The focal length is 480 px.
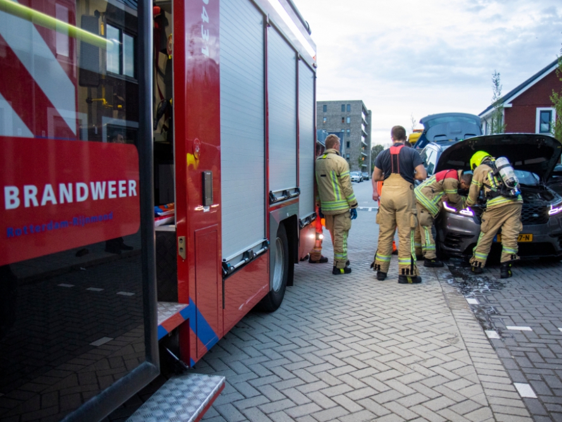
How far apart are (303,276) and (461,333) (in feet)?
9.05

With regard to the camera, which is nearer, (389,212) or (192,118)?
(192,118)

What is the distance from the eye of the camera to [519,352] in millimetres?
3993

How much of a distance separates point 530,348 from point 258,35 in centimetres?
350

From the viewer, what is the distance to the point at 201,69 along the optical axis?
284 cm

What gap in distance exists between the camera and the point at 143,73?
212 cm

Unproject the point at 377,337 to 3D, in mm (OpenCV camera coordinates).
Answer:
(873, 1148, 4351)

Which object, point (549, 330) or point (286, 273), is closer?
point (549, 330)

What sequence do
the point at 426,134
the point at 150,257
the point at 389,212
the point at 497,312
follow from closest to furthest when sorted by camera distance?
the point at 150,257 → the point at 497,312 → the point at 389,212 → the point at 426,134

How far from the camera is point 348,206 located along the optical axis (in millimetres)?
6780

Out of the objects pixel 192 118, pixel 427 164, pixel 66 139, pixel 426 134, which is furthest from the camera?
pixel 426 134

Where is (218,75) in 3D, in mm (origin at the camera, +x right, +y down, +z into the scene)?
(-407, -880, 3112)

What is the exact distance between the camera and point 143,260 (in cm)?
215

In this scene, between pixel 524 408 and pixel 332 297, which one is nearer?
pixel 524 408

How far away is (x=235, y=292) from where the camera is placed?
139 inches

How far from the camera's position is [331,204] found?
6768 millimetres

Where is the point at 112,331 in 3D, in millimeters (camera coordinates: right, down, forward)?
(-692, 495, 1969)

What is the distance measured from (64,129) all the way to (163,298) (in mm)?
1299

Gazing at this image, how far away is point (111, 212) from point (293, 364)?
7.66 feet

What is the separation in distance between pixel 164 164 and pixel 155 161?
0.10 m

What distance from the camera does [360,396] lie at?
3.24 m

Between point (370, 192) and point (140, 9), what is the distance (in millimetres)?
29081

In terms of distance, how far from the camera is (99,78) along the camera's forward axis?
6.37ft
